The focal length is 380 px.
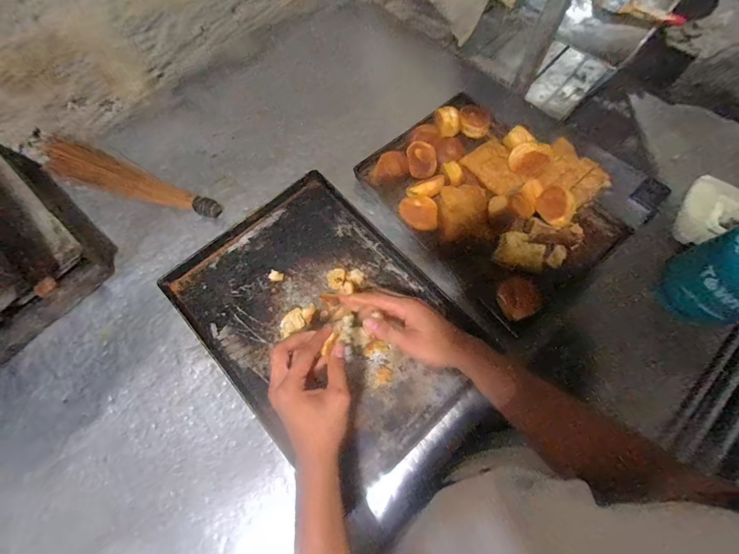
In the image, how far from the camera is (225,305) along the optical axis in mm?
639

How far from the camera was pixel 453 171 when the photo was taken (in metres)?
0.66

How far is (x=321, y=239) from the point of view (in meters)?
0.69

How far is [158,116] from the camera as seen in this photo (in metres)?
0.75

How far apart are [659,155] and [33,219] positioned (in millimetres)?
2261

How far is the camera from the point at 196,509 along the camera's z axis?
0.55 meters

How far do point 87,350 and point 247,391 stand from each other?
0.29 m

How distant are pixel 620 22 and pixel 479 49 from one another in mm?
273

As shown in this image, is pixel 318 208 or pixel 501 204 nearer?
pixel 501 204

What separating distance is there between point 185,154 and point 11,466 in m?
0.59

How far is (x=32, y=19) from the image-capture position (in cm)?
58.5

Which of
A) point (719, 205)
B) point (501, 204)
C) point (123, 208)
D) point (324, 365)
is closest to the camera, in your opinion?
point (324, 365)

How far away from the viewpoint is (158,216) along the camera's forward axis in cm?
68.9

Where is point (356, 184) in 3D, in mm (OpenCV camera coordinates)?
(-24, -173, 701)

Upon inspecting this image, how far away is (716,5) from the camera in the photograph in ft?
5.38

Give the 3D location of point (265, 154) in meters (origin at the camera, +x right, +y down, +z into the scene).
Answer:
(-0.202, -0.240, 0.731)

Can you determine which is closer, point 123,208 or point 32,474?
point 32,474

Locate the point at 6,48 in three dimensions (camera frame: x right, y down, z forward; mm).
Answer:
(-579, -366, 599)

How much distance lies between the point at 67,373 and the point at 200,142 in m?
0.47

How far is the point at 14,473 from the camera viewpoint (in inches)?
22.76

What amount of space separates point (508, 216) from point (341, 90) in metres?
0.45

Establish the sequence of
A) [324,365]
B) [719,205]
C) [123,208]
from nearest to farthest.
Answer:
[324,365]
[123,208]
[719,205]

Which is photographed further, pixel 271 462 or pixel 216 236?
pixel 216 236
